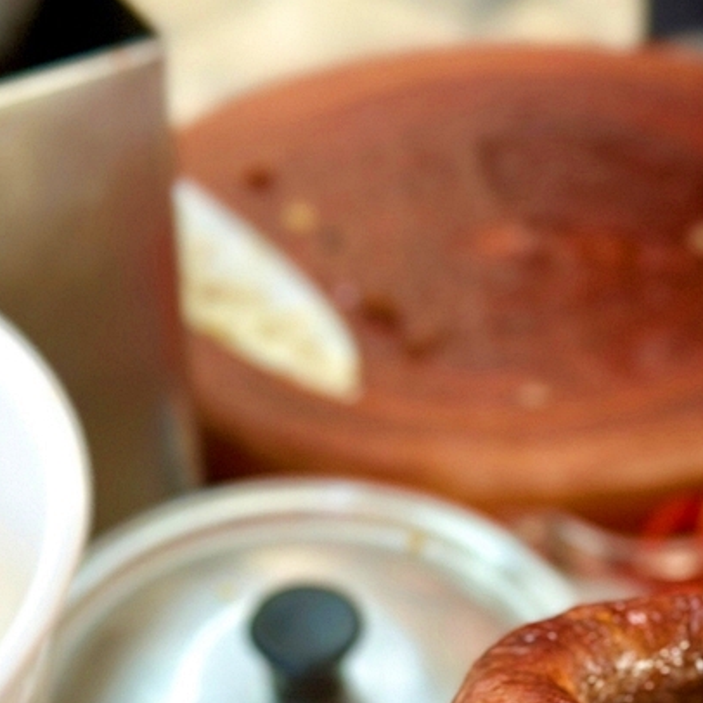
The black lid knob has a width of three centimetres.
